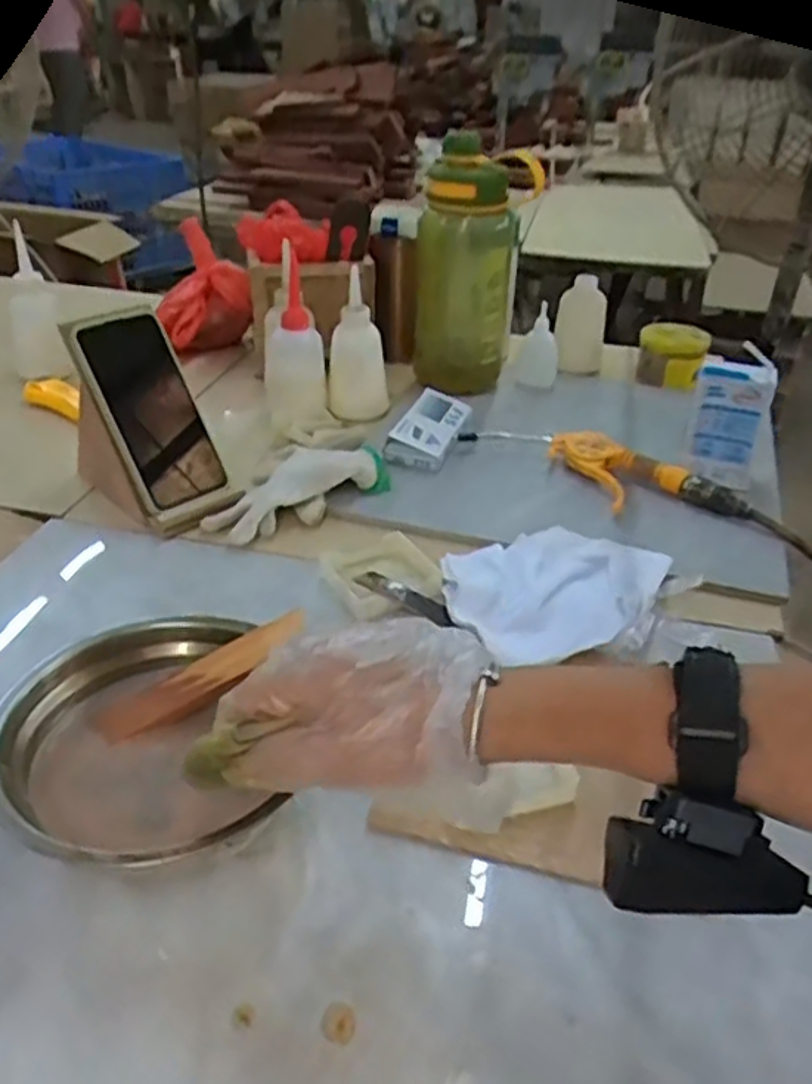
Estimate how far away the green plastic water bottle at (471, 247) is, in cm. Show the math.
Endpoints: (479, 137), (424, 386)
Real span ≈ 27.9 cm
Apparent span = √((479 − 424)² + (386 − 137)²) = 255 px
Focal length ≈ 830 px
Depth = focal length × real span ÷ apparent span = 830 × 27.9 ÷ 255 = 90.8 cm
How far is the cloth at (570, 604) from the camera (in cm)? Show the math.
Endpoints: (450, 617), (672, 560)
Real span ≈ 17.1 cm
Apparent span = √((672 − 450)² + (617 − 560)²) = 229 px
Depth = focal length × real span ÷ apparent span = 830 × 17.1 ÷ 229 = 62.0 cm
